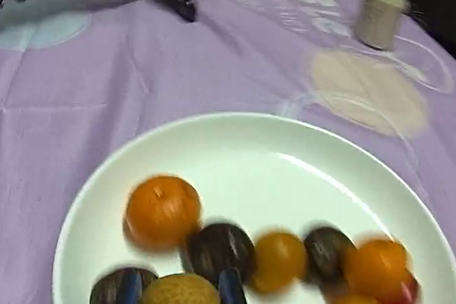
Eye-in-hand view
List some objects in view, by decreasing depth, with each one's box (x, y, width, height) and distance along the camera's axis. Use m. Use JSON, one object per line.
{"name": "orange fruit", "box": [124, 175, 77, 76], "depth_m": 0.222}
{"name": "orange fruit", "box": [250, 230, 58, 64], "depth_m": 0.212}
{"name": "orange fruit", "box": [343, 238, 66, 64], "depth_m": 0.194}

